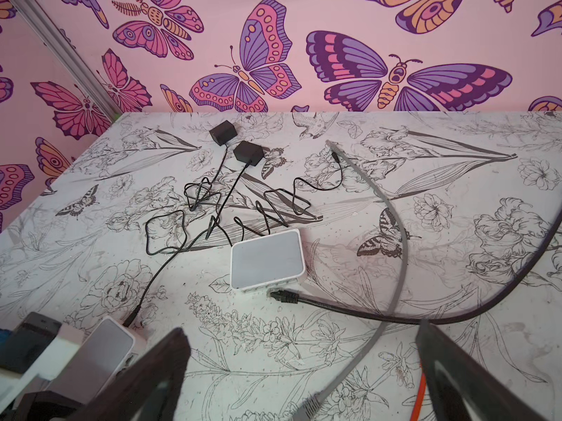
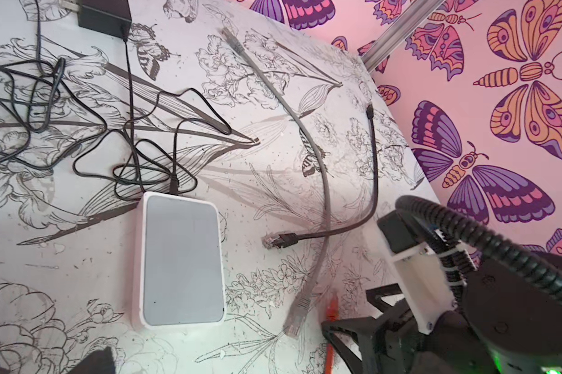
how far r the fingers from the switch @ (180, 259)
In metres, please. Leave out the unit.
0.169
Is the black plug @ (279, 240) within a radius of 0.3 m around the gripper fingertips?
yes
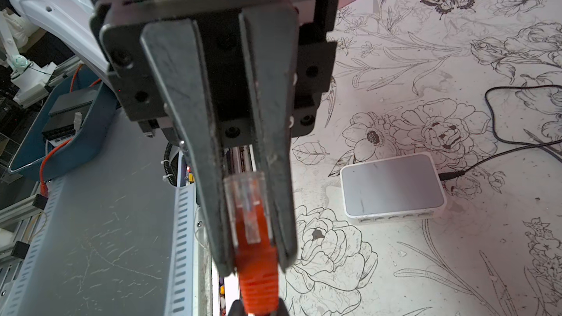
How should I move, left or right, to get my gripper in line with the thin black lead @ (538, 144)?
right
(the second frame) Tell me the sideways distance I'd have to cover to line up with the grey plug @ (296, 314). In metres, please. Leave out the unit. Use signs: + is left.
-0.039
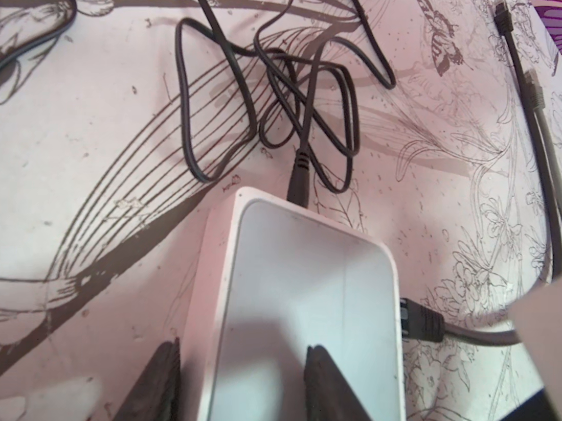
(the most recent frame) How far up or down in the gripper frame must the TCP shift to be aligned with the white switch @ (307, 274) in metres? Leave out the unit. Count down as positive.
-0.015
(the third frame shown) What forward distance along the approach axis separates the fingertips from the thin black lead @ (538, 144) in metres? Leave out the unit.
0.197
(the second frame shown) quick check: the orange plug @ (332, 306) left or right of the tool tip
right
